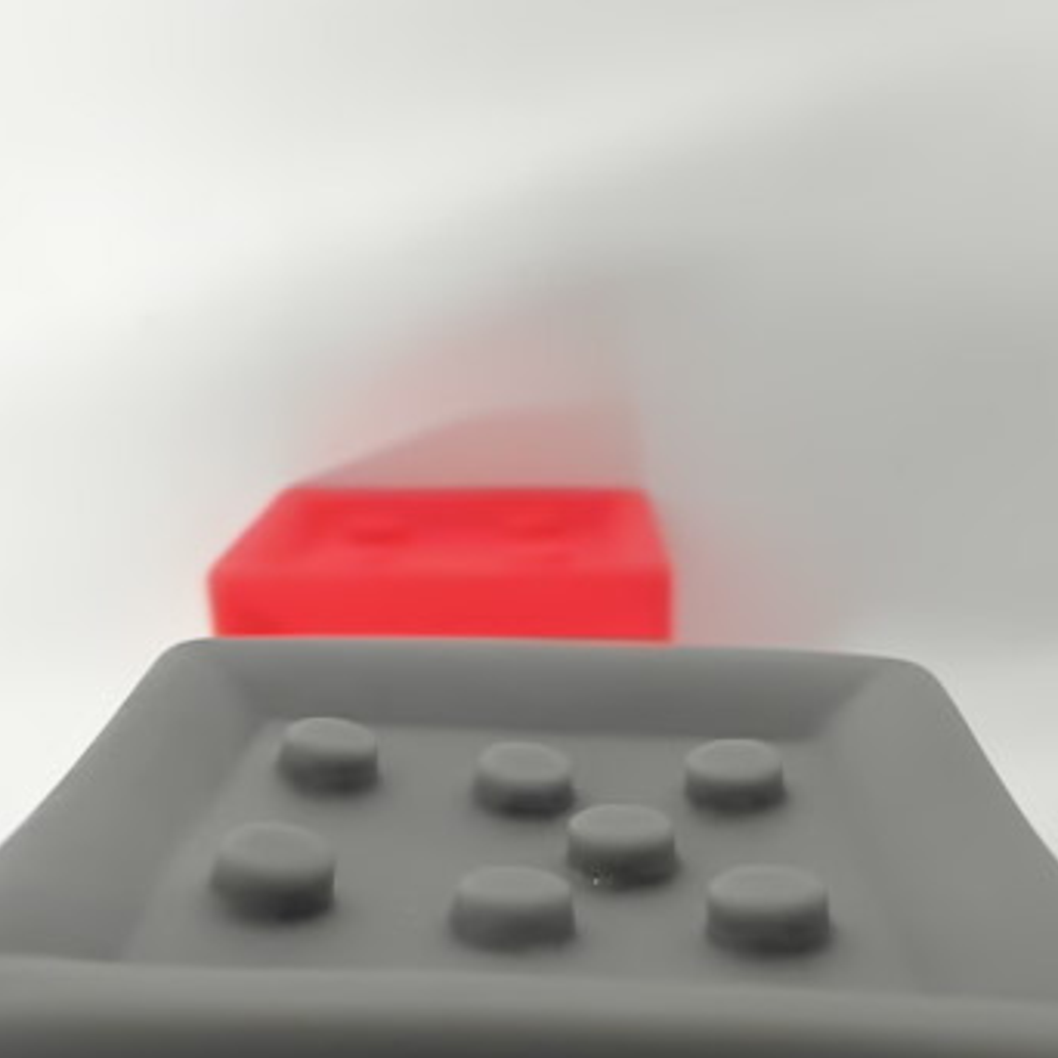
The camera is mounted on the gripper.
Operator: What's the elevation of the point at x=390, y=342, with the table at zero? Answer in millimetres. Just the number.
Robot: 0
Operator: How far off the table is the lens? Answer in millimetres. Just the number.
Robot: 227
